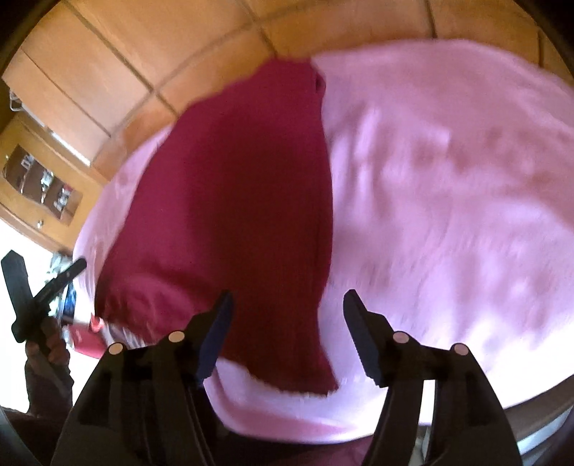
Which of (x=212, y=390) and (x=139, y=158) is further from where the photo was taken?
(x=139, y=158)

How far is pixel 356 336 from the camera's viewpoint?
0.086 m

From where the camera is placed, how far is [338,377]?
12.7 centimetres

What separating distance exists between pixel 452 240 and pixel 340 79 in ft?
1.013

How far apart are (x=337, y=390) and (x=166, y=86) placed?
0.770 meters

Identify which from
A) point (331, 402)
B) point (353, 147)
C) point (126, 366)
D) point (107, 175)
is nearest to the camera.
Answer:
point (126, 366)

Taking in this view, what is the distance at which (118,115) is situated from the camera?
53.5 cm

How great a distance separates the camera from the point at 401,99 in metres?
0.213

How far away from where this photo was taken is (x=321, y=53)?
37.3 cm

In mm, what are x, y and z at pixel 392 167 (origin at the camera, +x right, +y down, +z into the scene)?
(97, -65, 179)

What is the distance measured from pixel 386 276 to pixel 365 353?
0.263 ft

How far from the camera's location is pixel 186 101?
0.525m

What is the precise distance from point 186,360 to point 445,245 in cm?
17.2

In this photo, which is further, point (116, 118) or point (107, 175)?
point (107, 175)

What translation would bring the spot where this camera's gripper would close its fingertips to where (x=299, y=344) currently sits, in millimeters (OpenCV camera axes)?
(7, 38, 11)

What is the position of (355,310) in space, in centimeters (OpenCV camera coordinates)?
(3.1, 3.3, 9.1)

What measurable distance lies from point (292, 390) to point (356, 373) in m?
0.048

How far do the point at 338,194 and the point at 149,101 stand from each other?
720 millimetres

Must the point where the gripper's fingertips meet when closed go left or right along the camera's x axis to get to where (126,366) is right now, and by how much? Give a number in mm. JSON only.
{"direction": "left", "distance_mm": 57}

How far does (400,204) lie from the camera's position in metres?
0.161

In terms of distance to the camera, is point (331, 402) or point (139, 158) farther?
point (139, 158)

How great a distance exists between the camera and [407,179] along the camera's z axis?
0.167m

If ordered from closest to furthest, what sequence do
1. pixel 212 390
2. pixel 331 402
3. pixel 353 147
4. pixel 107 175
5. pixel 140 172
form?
pixel 331 402 → pixel 212 390 → pixel 353 147 → pixel 140 172 → pixel 107 175

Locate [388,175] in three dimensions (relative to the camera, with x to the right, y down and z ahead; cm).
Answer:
(9.1, -5.6, 17.7)

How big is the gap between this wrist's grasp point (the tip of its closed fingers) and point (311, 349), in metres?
0.045

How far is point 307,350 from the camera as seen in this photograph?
0.138 m

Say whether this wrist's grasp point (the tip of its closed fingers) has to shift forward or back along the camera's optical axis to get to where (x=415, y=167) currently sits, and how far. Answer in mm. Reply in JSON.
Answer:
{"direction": "forward", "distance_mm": 39}
